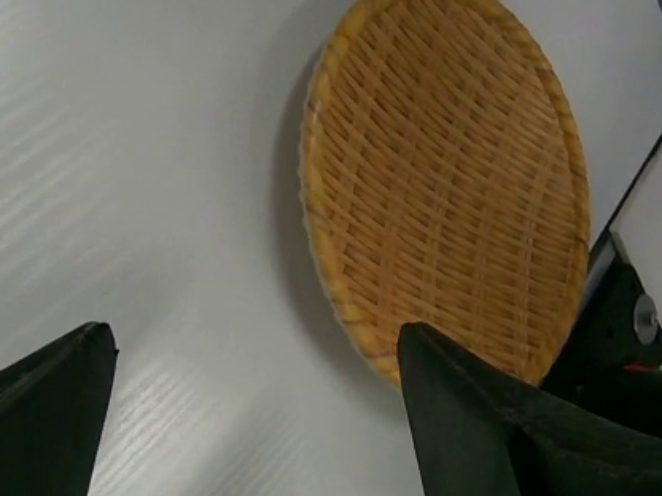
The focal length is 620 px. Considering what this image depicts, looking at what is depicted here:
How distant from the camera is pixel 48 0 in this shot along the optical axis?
0.17 meters

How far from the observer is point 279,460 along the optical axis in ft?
0.68

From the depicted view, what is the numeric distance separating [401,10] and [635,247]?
0.23 metres

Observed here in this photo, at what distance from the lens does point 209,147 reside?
199 millimetres

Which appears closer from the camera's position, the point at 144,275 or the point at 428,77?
the point at 144,275

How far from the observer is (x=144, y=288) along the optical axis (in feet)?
0.59

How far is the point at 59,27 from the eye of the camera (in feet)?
0.56

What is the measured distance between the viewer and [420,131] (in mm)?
256

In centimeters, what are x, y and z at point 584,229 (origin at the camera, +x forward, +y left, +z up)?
(30.8, -12.1, 0.9)

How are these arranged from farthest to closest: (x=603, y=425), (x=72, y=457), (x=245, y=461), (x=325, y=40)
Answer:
1. (x=325, y=40)
2. (x=245, y=461)
3. (x=72, y=457)
4. (x=603, y=425)

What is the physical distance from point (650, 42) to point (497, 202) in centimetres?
22.8

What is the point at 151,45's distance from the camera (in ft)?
0.62

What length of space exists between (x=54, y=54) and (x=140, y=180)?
42 millimetres

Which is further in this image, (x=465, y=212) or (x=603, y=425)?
(x=465, y=212)

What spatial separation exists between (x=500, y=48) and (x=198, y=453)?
0.698 feet

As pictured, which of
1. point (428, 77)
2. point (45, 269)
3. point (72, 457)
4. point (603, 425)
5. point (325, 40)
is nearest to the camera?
point (603, 425)

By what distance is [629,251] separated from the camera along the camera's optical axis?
14.86 inches

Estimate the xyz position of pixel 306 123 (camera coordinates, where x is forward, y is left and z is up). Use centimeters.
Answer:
(20.3, 0.8, 4.0)

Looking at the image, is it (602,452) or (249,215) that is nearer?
(602,452)

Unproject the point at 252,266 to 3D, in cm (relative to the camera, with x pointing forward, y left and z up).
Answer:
(20.7, 2.7, -0.6)

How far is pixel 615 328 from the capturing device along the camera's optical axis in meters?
0.35

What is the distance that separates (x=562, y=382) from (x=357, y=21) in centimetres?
20.4
